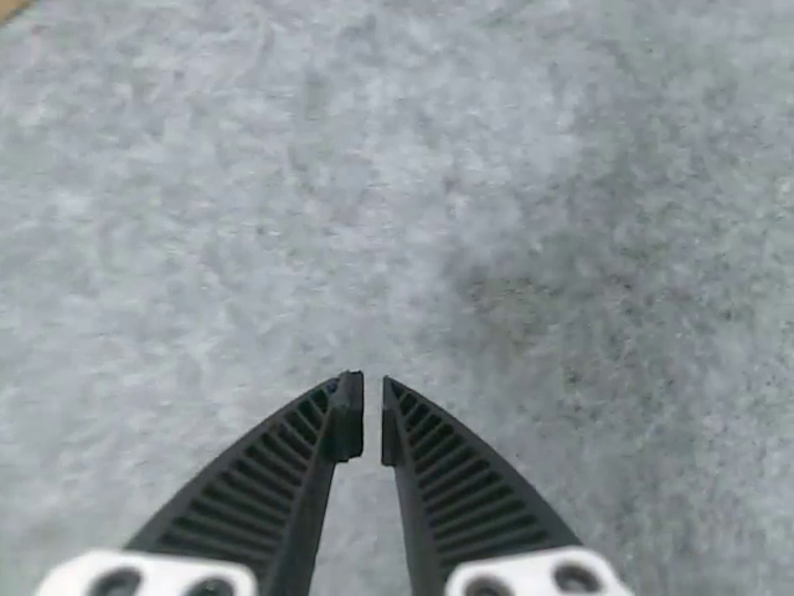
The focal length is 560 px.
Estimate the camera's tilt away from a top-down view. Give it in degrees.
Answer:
9
